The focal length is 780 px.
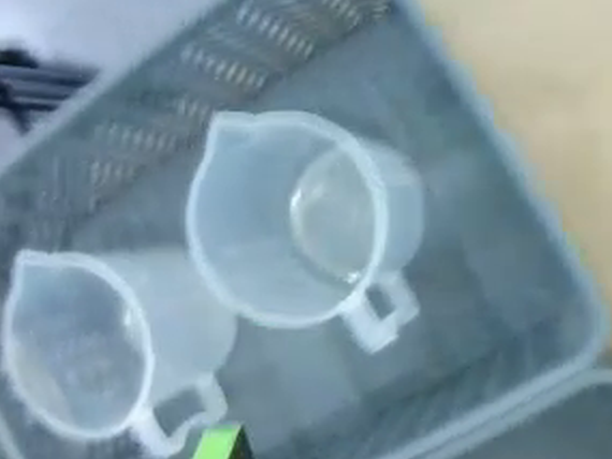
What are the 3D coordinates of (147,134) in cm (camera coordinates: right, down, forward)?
(-9.2, -5.4, 44.2)

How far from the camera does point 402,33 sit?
0.438m

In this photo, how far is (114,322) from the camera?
46.5 centimetres

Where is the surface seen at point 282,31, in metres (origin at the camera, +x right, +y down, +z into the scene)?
(-0.014, -0.104, 0.402)

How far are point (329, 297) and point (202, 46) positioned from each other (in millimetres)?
145

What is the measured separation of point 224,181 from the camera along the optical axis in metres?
0.381

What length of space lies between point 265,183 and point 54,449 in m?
0.193

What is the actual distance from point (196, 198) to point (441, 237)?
0.485 feet

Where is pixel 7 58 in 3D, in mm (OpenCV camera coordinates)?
(-652, -361, 1580)

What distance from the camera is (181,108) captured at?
0.432 meters

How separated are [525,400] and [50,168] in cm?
27.3

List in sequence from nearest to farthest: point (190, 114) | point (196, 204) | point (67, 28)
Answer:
point (196, 204)
point (190, 114)
point (67, 28)

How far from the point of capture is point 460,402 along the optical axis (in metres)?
0.347

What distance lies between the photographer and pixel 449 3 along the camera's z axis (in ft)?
1.429

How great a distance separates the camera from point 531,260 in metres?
0.417

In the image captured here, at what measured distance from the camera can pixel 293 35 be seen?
41.5 cm

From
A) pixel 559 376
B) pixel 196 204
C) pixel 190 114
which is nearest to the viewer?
pixel 559 376

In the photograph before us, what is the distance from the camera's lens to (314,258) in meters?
0.461

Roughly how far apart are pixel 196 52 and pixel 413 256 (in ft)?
0.547

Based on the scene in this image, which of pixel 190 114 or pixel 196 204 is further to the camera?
pixel 190 114

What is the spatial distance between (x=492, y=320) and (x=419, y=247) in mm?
58

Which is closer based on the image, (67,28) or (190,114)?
(190,114)
